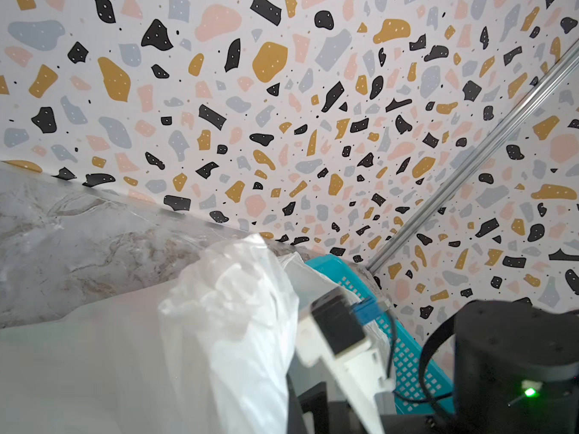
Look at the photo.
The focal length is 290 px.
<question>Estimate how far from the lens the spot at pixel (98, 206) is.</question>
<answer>481mm</answer>
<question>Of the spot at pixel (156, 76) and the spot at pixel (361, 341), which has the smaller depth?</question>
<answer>the spot at pixel (361, 341)</answer>
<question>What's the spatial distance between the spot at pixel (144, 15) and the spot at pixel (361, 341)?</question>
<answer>486mm</answer>
